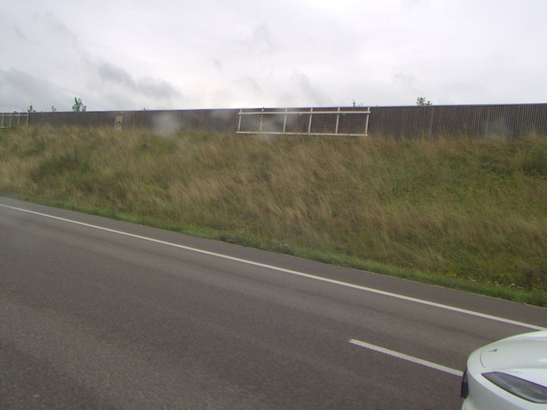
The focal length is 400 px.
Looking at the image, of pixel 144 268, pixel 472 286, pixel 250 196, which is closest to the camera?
pixel 144 268

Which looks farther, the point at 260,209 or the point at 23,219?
the point at 260,209

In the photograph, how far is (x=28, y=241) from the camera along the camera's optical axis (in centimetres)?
934

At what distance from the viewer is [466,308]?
26.6ft

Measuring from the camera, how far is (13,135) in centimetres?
4500

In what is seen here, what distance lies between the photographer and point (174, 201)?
23.1 m

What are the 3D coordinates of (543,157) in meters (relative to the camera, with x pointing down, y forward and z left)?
(-2.03, 17.55, -11.99)

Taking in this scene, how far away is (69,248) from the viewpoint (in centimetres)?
895

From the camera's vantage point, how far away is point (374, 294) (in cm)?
838

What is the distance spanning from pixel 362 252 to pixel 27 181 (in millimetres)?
26562

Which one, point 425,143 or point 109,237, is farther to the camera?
point 425,143

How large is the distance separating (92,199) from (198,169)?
6.72 metres

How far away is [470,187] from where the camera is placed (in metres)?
18.3

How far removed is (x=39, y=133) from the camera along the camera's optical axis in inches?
1736

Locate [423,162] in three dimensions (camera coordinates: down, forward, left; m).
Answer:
(-2.15, 20.82, -7.85)

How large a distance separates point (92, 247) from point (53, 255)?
1607 mm

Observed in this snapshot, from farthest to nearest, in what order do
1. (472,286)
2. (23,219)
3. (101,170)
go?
(101,170) → (23,219) → (472,286)

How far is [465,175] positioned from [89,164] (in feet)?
83.6

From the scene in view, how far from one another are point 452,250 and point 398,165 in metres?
7.32

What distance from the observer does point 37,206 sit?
66.1 ft

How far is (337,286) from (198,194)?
50.1ft

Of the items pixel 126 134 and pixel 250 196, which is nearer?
pixel 250 196

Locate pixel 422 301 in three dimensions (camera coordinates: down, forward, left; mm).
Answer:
(1923, 8192, -3067)
